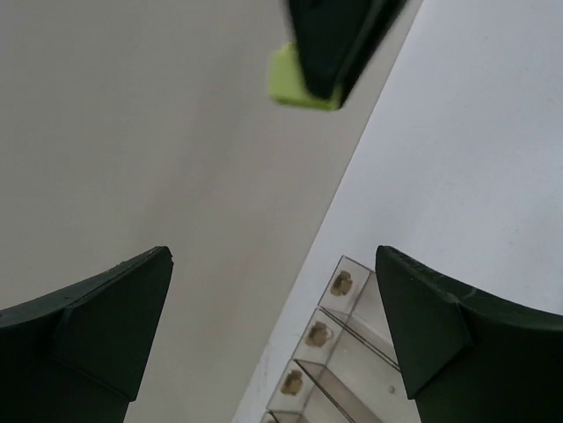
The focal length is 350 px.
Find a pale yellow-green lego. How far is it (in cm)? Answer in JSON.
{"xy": [286, 84], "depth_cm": 14.9}
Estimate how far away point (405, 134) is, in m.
0.559
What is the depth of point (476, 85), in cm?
49.1
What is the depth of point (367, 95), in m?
0.623
